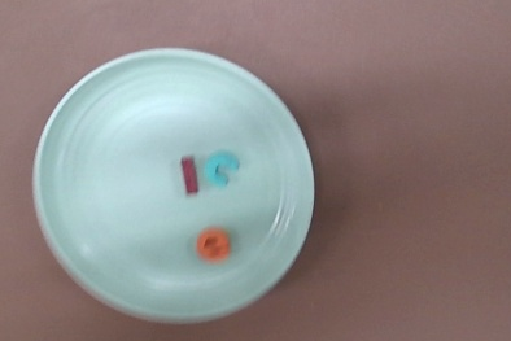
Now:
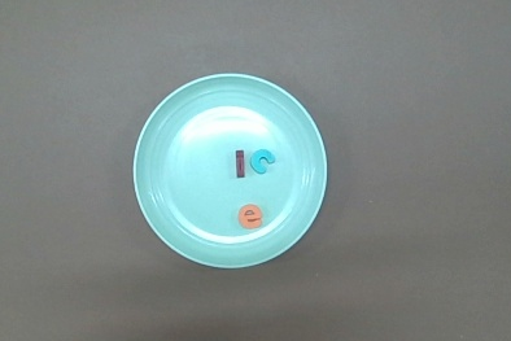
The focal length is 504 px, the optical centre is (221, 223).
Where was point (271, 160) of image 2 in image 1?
[234, 165]
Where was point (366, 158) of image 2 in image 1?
[371, 147]
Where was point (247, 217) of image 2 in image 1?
[208, 246]
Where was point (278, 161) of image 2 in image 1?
[244, 165]
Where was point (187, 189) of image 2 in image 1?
[121, 218]
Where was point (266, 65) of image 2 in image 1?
[211, 23]
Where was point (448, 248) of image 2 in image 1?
[490, 256]
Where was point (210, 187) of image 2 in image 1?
[152, 211]
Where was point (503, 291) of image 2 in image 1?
out of view
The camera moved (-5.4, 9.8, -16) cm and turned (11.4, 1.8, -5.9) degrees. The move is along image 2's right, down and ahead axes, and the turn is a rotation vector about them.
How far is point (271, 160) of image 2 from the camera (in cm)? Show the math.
In image 1: (234, 165)
Lens distortion: small
Corrected for the turn = (234, 165) rotated by (-11.4, -1.8, 5.9) degrees = (219, 266)
Disparity in y = 266 - 160 = 106 px
Pixels from centre = 266 - 223 = 43 px
Depth = (focal length × move down - pixels from centre × move ahead) / disparity = (504 × 9.8 - 43 × (-16)) / 106 = (4939.2 - (-688)) / 106 = 5627.2 / 106 = 53.1 cm
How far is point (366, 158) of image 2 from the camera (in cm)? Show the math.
In image 1: (371, 147)
Lens distortion: small
Corrected for the turn = (371, 147) rotated by (-11.4, -1.8, 5.9) degrees = (355, 263)
Disparity in y = 263 - 158 = 105 px
Pixels from centre = 263 - 223 = 40 px
Depth = (focal length × move down - pixels from centre × move ahead) / disparity = (504 × 9.8 - 40 × (-16)) / 105 = (4939.2 - (-640)) / 105 = 5579.2 / 105 = 53.1 cm
